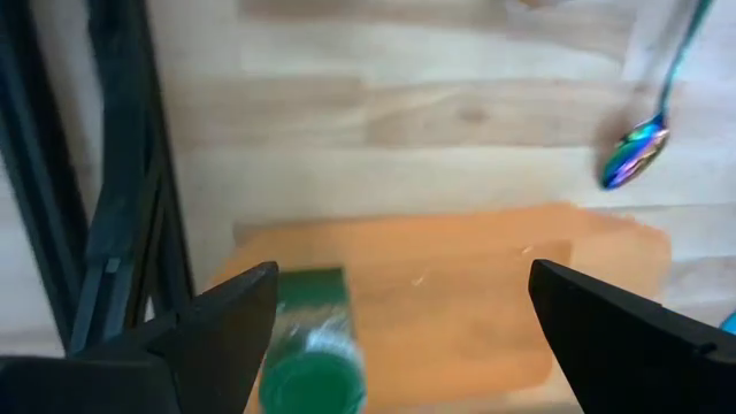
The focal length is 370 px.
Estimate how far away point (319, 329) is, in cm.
16.2
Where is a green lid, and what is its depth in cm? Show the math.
Pixel: (313, 381)
Edge pixels: (262, 382), (362, 382)
Size in the image = 362 - 262 = 100 px
Physical size ≈ 4.1 cm
Distance from the camera = focal length * physical size / size in the image = 370 * 4.1 / 100 = 15.2 cm
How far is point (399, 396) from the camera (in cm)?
30.4
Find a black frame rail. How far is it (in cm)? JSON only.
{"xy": [113, 266], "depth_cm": 16.6}
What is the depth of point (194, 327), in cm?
6.7
